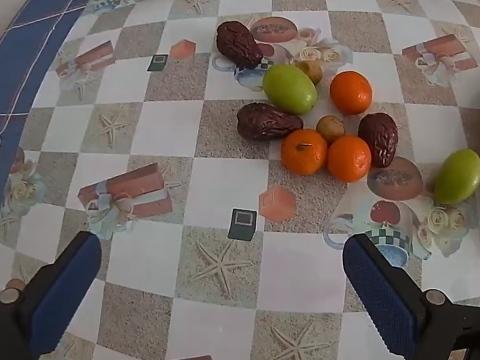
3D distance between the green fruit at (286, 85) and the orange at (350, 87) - 5.4 centimetres
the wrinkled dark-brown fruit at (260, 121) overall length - 5.5 centimetres
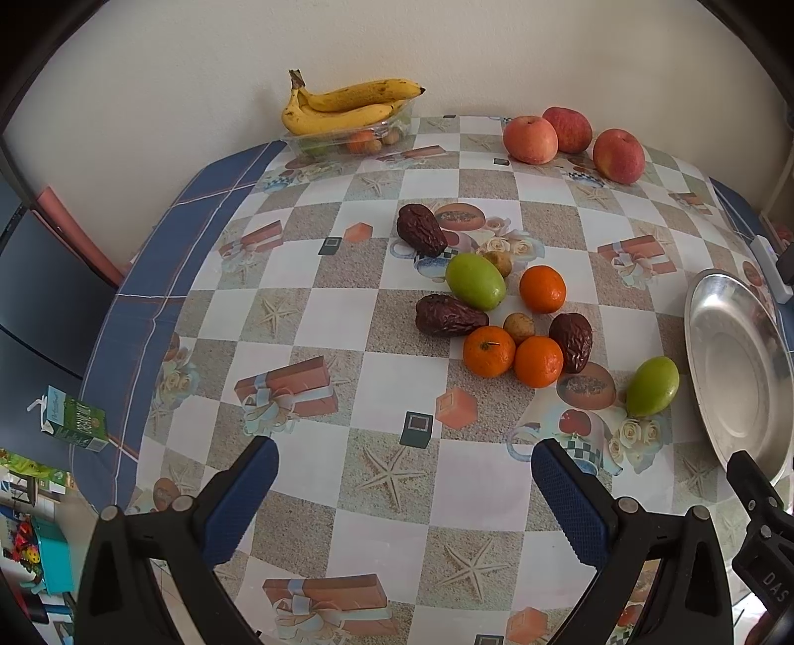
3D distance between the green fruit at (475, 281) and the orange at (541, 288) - 5.1 centimetres
